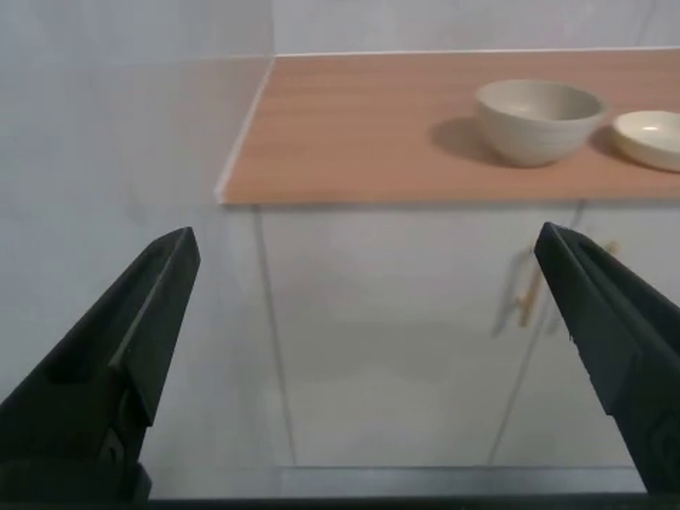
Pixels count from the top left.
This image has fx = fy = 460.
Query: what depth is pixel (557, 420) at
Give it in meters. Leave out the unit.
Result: 0.864
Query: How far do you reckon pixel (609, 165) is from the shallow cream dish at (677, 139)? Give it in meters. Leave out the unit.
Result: 0.143
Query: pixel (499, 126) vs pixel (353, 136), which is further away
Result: pixel (353, 136)
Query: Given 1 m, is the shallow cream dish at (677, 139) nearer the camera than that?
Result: Yes
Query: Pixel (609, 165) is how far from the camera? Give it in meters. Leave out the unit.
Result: 0.561
